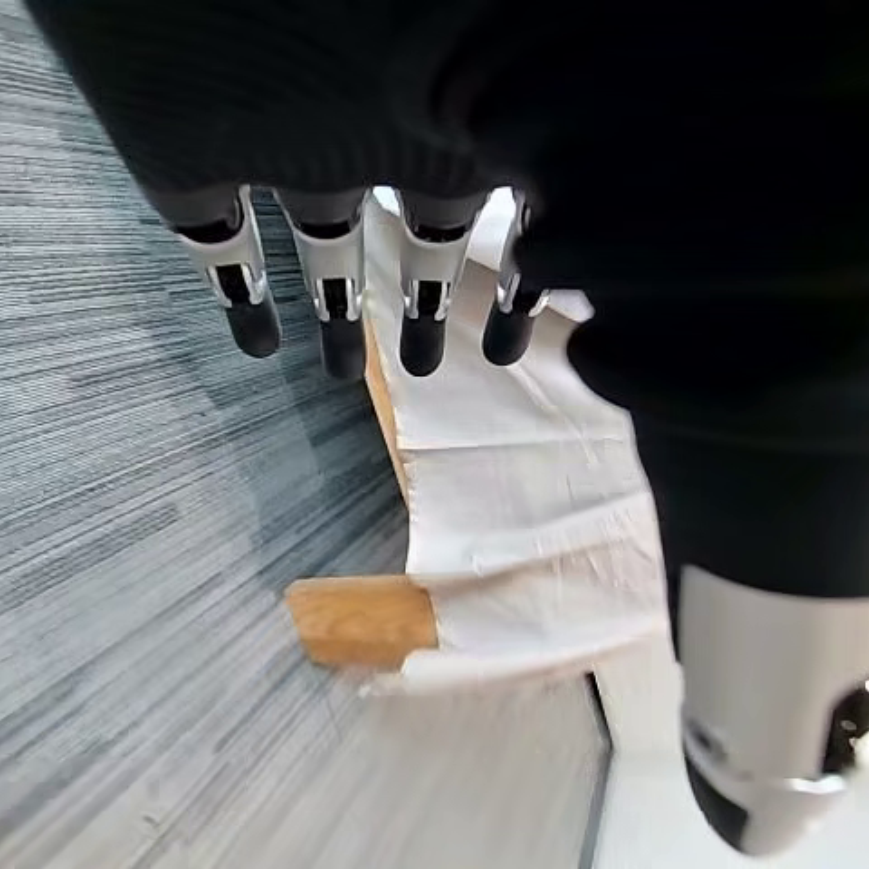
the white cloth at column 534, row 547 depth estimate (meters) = 0.607
